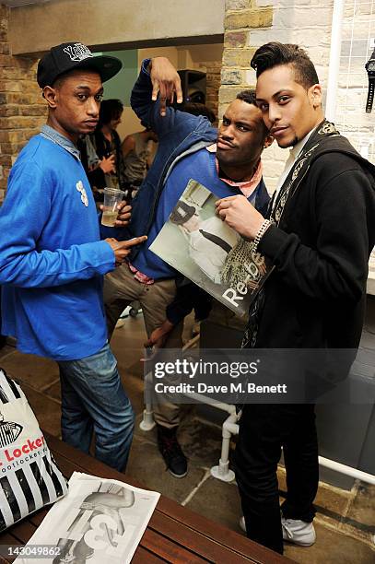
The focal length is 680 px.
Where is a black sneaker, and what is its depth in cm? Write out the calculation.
Pixel: (171, 452)
Opposite edges: (160, 425), (181, 476)
Span in the image = sqrt((181 - 160)**2 + (476 - 425)**2) = 55 px
True span ~ 21.9 cm
Distance from the camera = focal length * true span / span in the image = 680 * 21.9 / 55 = 270.8 cm
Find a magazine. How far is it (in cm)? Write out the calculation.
Pixel: (211, 251)
Opposite edges: (174, 207), (252, 299)
Span in the image = sqrt((252 - 174)**2 + (299 - 207)**2) = 121 px
True span ~ 35.8 cm
Distance from the camera = focal length * true span / span in the image = 680 * 35.8 / 121 = 201.2 cm
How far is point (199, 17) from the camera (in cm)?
280.5
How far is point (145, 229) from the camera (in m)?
2.36
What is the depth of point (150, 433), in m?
2.85
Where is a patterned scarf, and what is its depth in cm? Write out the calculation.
Pixel: (278, 212)
Opposite edges: (241, 346), (324, 120)
Span in the image = sqrt((324 - 241)**2 + (346 - 120)**2) = 241 px
True span ~ 64.6 cm
Distance from the camera = focal length * true span / span in the image = 680 * 64.6 / 241 = 182.3 cm
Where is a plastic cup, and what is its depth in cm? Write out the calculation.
Pixel: (111, 205)
Opposite edges: (107, 226), (114, 188)
Span in the image = sqrt((114 - 107)**2 + (226 - 188)**2) = 39 px
True span ~ 12.1 cm
Distance from the camera = focal length * true span / span in the image = 680 * 12.1 / 39 = 211.0 cm
